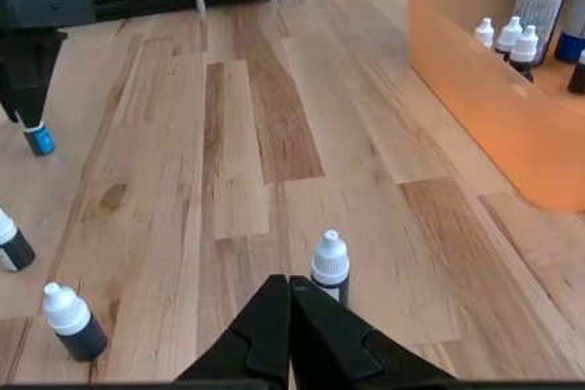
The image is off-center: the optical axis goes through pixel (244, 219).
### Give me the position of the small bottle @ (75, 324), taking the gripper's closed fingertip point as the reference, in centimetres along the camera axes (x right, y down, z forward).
(-8.8, 3.0, 8.7)

